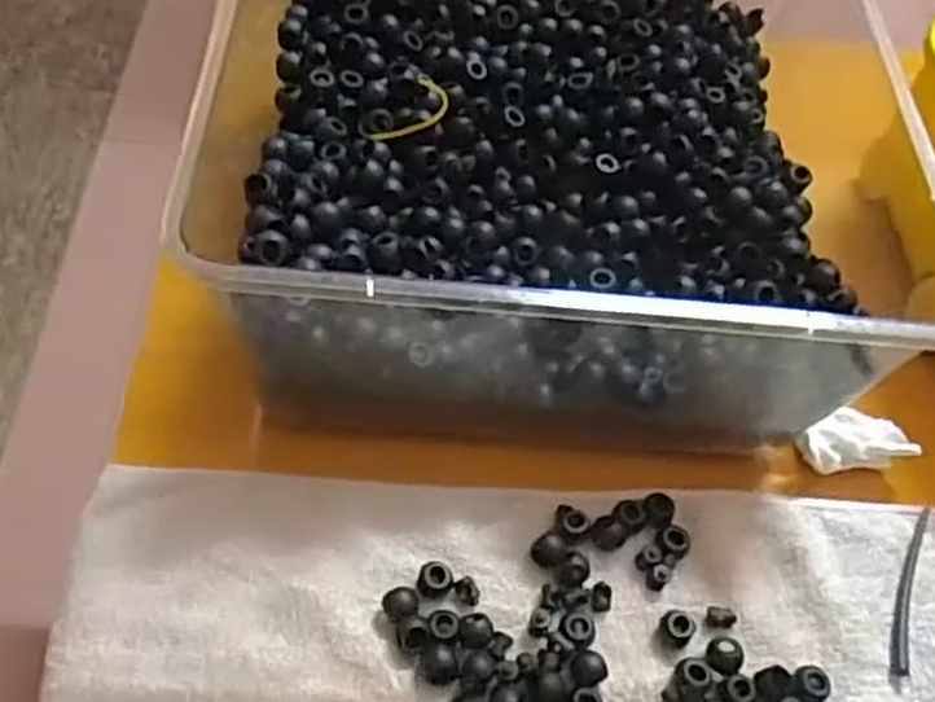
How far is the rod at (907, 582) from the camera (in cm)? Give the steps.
Edges: (922, 509), (900, 678)
Actual size ≈ 7.9 cm
Apparent size = √((922 − 900)² + (678 − 509)²) = 170 px
Focal length ≈ 930 px
Distance from the camera = focal length × actual size ÷ apparent size = 930 × 7.9 ÷ 170 = 43.2 cm
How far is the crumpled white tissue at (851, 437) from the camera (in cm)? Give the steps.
Edges: (800, 455), (919, 445)
Actual size ≈ 5.9 cm
Apparent size = √((919 − 800)² + (455 − 445)²) = 119 px
Distance from the camera = focal length × actual size ÷ apparent size = 930 × 5.9 ÷ 119 = 46.1 cm
